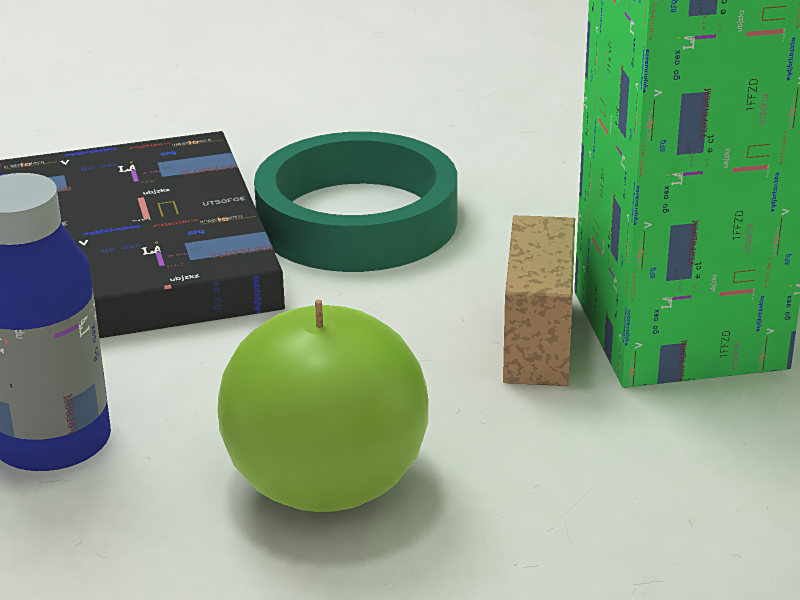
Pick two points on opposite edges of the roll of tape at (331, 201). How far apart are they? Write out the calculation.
Real span: about 9.3 cm
Edge pixels: (255, 201), (456, 201)
Apparent span = 456 - 255 = 201 px
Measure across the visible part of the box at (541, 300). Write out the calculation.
Real span: about 2.6 cm
Edge pixels: (505, 299), (571, 301)
Apparent span = sqrt((571 - 505)^2 + (301 - 299)^2) = 66 px
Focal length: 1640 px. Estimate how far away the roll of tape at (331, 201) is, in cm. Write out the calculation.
Distance = focal length * real span / apparent span = 1640 * 9.3 / 201 = 75.9 cm
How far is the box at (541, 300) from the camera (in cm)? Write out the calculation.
Distance = focal length * real span / apparent span = 1640 * 2.6 / 66 = 64.6 cm
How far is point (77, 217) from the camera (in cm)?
75.0
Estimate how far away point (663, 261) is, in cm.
63.6
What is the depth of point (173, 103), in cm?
90.2
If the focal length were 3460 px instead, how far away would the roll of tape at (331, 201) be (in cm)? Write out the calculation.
Distance = focal length * real span / apparent span = 3460 * 9.3 / 201 = 160.1 cm
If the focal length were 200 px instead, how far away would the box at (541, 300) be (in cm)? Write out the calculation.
Distance = focal length * real span / apparent span = 200 * 2.6 / 66 = 7.9 cm
